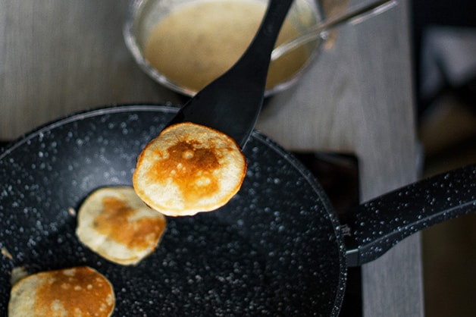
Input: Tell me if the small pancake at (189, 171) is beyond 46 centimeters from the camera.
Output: Yes.
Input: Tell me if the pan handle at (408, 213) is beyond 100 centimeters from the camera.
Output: No.
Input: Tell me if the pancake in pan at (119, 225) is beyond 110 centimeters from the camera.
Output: No.
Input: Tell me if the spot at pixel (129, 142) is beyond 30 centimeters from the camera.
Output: Yes.
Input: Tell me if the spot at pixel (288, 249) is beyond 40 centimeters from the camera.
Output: Yes.
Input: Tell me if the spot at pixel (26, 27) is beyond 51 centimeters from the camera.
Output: Yes.
